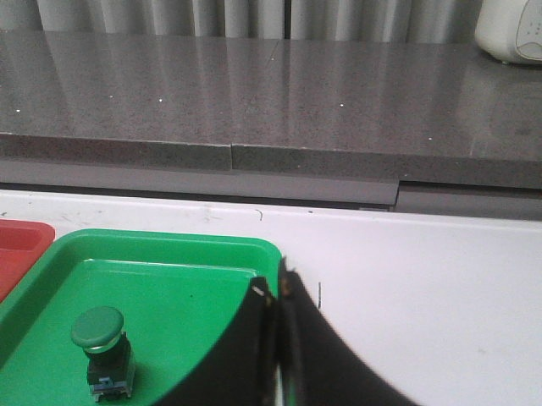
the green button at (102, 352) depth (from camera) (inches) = 12.3
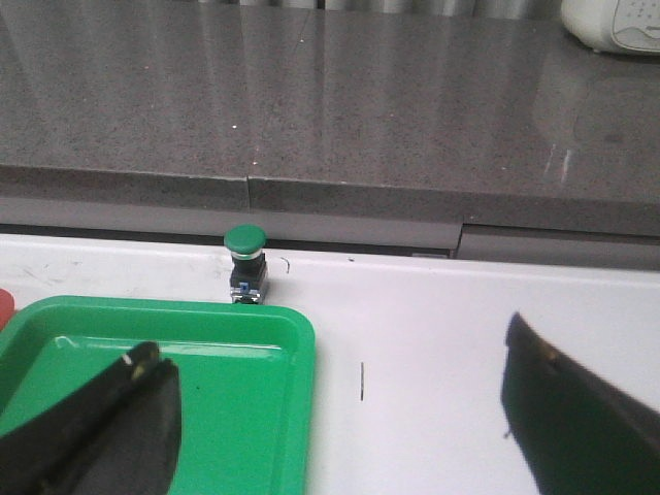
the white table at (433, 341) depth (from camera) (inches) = 18.6
